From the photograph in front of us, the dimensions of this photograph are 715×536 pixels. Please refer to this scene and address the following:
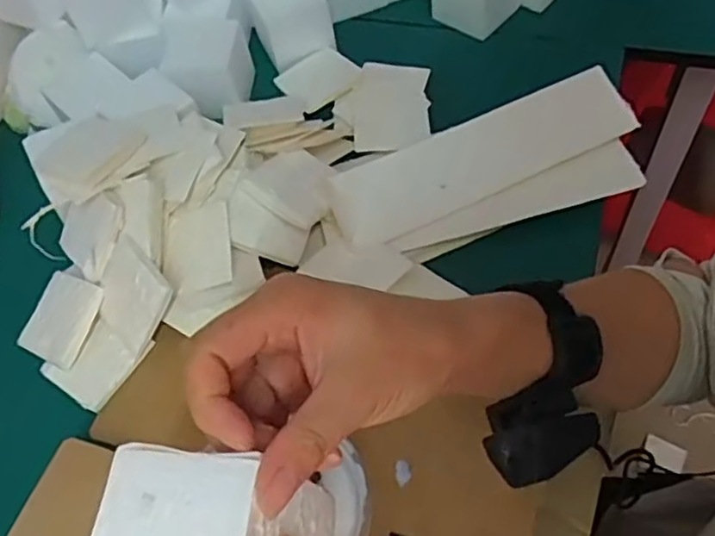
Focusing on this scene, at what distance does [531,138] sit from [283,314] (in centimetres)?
35.9

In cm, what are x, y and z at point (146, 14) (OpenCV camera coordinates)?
(-20.7, -24.9, 65.6)

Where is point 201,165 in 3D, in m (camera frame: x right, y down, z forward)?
(-0.124, -0.082, 0.530)

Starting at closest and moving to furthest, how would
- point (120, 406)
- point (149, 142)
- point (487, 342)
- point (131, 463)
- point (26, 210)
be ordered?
point (131, 463) < point (487, 342) < point (120, 406) < point (149, 142) < point (26, 210)

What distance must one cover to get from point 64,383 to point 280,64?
14.83 inches

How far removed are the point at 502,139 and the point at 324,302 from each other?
33.6 cm

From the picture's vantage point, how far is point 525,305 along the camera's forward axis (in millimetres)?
329

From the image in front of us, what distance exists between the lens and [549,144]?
552 mm

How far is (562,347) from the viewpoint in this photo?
1.087ft

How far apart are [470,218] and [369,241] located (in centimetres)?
8.3

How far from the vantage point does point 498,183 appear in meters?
0.545

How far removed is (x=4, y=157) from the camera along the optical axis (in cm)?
65.3

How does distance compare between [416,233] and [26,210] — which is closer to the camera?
[416,233]

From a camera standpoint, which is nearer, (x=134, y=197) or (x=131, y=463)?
(x=131, y=463)

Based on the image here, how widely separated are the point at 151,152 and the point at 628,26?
0.703m

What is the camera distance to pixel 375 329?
0.268m

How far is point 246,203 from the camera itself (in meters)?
0.525

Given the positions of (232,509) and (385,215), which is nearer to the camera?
(232,509)

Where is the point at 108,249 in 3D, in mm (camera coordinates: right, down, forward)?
(-195, -15, 525)

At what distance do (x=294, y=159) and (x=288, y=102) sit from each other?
111mm

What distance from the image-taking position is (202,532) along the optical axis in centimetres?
23.4

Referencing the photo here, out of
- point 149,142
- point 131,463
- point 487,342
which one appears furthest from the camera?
point 149,142

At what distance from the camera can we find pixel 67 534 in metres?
0.439
